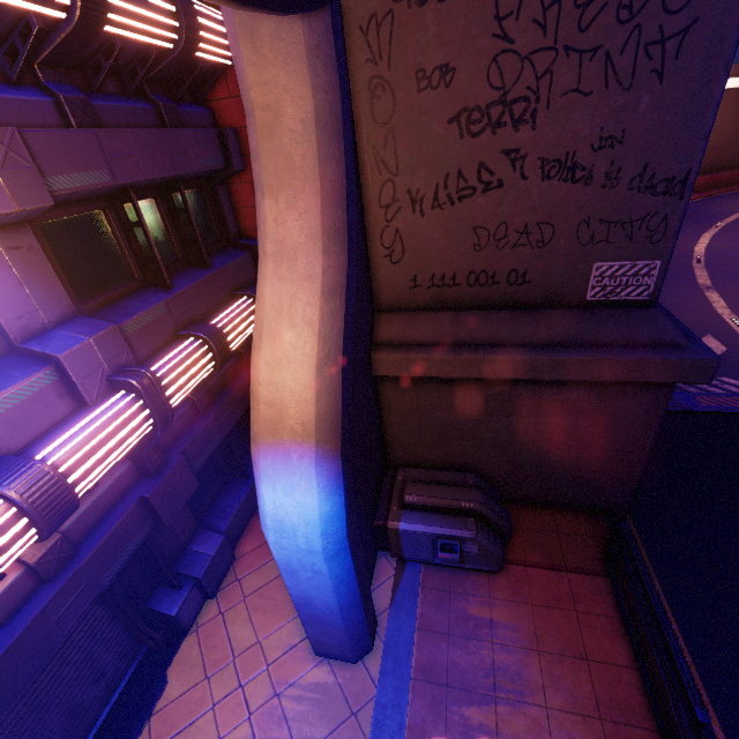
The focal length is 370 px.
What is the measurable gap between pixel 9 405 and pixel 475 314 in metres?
6.37

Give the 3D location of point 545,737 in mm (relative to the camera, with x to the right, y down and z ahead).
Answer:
(2414, 5043, 5066)

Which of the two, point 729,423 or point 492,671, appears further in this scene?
point 729,423

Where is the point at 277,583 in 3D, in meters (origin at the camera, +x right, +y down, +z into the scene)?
(-1.81, 4.22, 7.28)

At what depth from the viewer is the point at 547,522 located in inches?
305

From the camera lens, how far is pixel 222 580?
7.40 metres

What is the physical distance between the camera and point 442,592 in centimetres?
680

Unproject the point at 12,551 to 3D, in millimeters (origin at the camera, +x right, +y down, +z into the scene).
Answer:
(-3413, 1737, 3529)

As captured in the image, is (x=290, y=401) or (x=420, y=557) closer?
(x=290, y=401)

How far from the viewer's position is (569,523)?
768 centimetres

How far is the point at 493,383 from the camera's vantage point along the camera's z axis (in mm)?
6719

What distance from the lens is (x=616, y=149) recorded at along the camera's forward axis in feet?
16.1

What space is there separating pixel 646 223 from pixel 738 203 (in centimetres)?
3635

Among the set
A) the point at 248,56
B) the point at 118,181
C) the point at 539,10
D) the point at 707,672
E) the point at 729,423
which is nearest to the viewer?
the point at 248,56

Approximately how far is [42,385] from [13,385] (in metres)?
0.28

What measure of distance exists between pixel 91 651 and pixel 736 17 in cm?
1163

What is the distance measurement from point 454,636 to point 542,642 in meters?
1.39

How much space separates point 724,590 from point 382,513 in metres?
6.12

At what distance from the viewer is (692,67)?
4367mm

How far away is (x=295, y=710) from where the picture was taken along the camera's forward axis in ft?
18.4

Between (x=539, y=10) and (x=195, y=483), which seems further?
(x=195, y=483)

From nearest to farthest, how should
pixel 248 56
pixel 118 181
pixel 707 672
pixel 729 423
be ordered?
pixel 248 56 < pixel 118 181 < pixel 707 672 < pixel 729 423

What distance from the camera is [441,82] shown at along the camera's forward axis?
4926mm
